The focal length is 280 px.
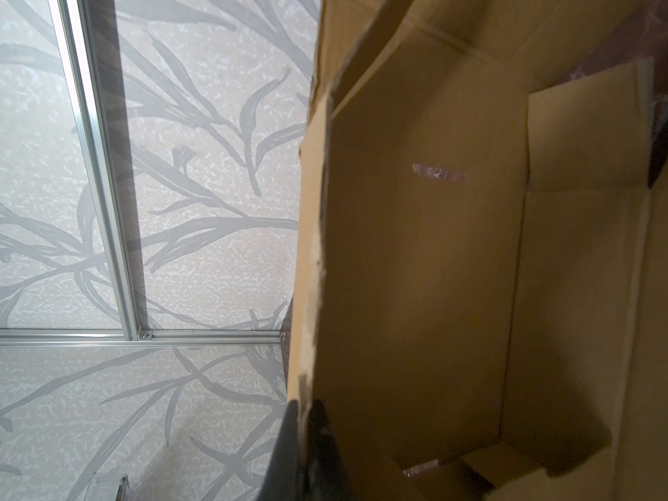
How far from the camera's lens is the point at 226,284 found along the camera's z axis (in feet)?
2.237

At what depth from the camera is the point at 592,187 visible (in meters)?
0.176

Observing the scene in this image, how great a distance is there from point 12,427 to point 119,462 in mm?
231

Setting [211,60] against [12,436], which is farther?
[12,436]

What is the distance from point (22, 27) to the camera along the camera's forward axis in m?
0.309

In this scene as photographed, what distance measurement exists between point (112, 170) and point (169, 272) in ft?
0.835

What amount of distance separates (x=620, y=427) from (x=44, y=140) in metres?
0.676

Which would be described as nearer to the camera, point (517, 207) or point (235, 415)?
point (517, 207)

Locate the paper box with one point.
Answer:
[431, 260]

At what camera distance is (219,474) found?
597mm

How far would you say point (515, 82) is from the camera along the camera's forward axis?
181mm

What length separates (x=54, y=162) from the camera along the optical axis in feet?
1.338

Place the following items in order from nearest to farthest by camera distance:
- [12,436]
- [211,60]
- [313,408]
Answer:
[313,408] < [211,60] < [12,436]

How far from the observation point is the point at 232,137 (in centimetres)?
46.4

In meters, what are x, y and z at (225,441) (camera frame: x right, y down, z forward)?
(-0.260, 0.426, 0.641)

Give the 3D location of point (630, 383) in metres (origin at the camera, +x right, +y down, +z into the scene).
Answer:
(0.145, 0.062, 0.158)

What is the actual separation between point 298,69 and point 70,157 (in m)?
0.389

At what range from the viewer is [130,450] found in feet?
1.845
